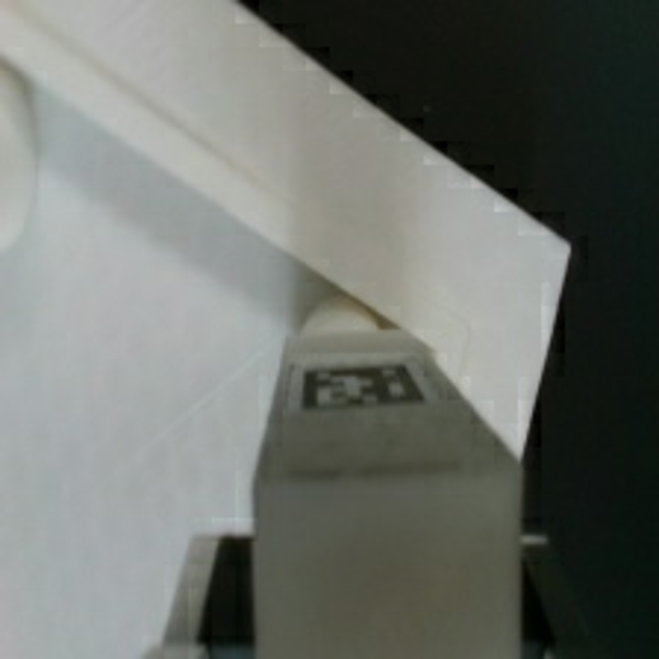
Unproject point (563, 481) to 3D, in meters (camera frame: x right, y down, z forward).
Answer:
(0.076, 0.029, 0.155)

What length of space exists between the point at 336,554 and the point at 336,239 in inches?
2.50

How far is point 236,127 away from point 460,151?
0.229ft

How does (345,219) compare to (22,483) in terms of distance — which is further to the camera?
(22,483)

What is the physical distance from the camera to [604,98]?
0.14 meters

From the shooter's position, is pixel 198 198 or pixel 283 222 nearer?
pixel 283 222

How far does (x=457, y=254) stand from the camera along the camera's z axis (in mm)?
119

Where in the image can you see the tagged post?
(360, 386)

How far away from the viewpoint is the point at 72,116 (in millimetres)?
136

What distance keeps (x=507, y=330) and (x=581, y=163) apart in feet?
0.16

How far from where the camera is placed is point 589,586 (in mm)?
159

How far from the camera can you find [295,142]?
115 mm

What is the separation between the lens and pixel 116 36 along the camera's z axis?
0.11m

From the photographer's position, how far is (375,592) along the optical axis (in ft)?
0.20

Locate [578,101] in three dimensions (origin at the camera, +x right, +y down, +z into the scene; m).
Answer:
(0.075, -0.039, 0.144)

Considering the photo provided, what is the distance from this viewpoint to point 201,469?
0.15 m

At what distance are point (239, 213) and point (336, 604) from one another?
0.07m

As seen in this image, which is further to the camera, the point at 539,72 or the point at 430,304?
the point at 539,72
